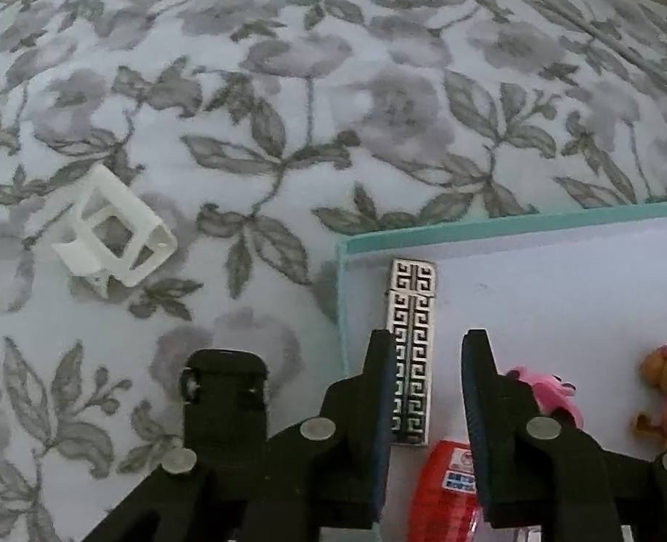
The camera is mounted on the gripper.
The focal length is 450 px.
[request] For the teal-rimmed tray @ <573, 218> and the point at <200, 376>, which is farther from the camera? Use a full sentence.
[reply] Of the teal-rimmed tray @ <573, 218> and the point at <200, 376>, the one farther from the camera is the teal-rimmed tray @ <573, 218>.
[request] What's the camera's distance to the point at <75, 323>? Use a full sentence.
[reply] The point at <75, 323> sits 7.7 in from the camera.
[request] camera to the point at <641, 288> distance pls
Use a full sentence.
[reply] Along the camera's viewing axis, the point at <641, 288> is 8.0 in out.
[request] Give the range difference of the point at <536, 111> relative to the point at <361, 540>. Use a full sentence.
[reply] The point at <536, 111> is more remote from the camera than the point at <361, 540> by 3.1 in.
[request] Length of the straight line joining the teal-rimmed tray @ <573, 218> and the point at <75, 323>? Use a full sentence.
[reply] A straight line from the teal-rimmed tray @ <573, 218> to the point at <75, 323> would be 9.8 in long.
